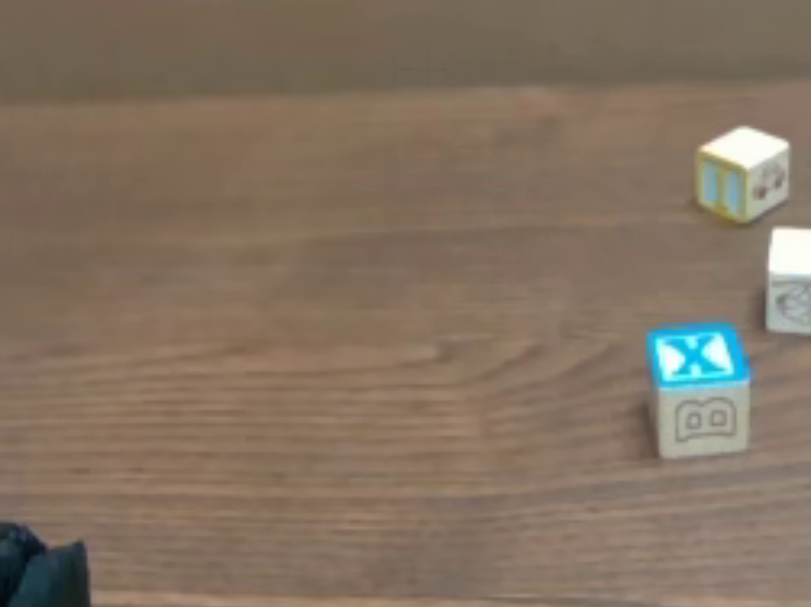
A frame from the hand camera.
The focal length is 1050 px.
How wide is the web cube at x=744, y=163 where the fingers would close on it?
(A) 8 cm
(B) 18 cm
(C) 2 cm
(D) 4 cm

(D)

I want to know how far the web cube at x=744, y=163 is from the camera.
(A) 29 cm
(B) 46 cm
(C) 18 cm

(B)

